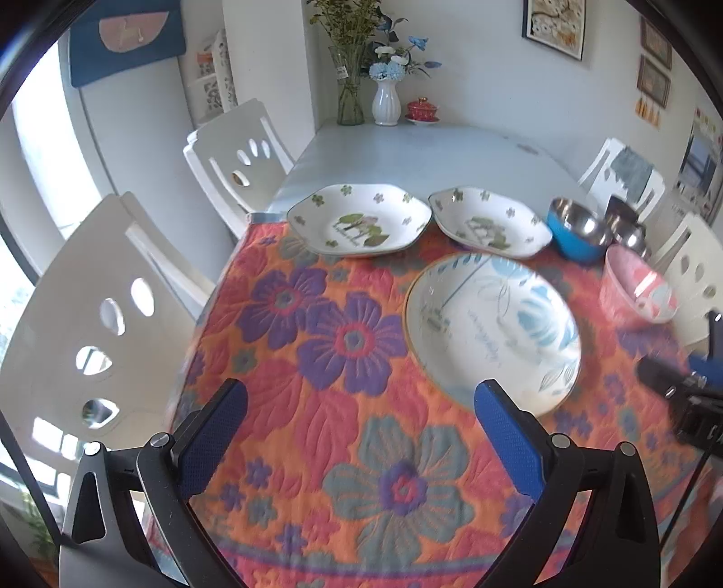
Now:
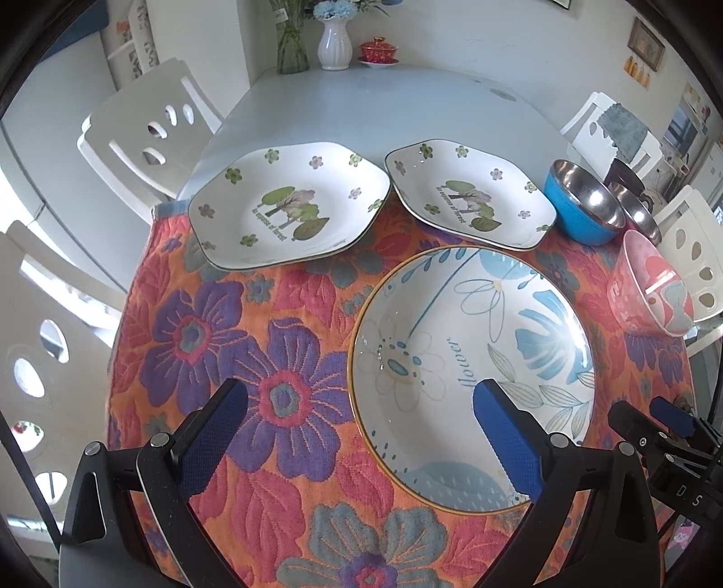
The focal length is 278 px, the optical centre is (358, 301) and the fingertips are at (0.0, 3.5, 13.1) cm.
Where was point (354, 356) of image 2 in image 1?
[405, 317]
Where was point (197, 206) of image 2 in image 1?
[293, 216]
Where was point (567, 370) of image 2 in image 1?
[558, 340]
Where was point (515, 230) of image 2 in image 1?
[521, 249]
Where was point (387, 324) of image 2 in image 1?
[427, 298]
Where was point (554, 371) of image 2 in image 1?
[548, 341]
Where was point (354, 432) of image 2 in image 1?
[403, 363]
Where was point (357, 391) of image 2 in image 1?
[407, 337]
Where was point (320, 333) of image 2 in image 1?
[382, 302]
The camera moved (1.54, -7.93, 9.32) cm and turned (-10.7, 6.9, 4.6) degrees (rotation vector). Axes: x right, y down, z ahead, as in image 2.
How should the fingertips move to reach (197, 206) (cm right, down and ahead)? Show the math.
In image 1: (293, 216)
Lens distortion: too large to triangulate
Depth ≈ 22.8 cm
Right of the camera ≈ -15.8 cm
Down from the camera ≈ -9.3 cm
Offset = (right, down, depth) - fingertips = (-15.8, -9.3, 22.8) - (0.0, 3.5, 13.1) = (-15.8, -12.8, 9.7) cm
Would the fingertips close on that exact spot? no
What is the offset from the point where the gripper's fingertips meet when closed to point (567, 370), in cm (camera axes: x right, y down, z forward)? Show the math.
In image 1: (558, 340)
Lens distortion: too large to triangulate
Depth ≈ 17.8 cm
Right of the camera ≈ 17.4 cm
Down from the camera ≈ 5.7 cm
Offset = (right, down, depth) - fingertips = (17.4, 5.7, 17.8) - (0.0, 3.5, 13.1) = (17.4, 2.2, 4.7) cm
Would the fingertips close on that exact spot? no
